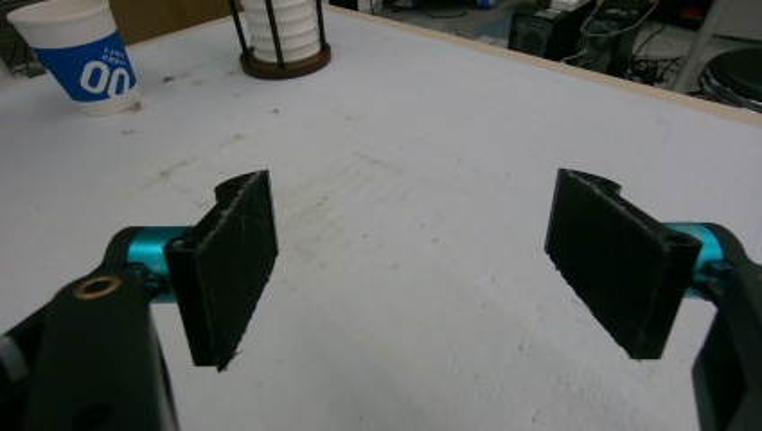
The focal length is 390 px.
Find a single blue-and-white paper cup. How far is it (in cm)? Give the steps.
Pixel: (81, 58)
Edge pixels: (46, 69), (121, 41)
Apparent span = sqrt((121 - 46)^2 + (69 - 41)^2) = 80 px
Physical span: about 6.9 cm
Depth = focal length * physical span / apparent span = 390 * 6.9 / 80 = 33.6 cm
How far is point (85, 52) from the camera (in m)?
0.35
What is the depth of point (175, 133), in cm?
35.4
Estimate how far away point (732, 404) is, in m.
0.06
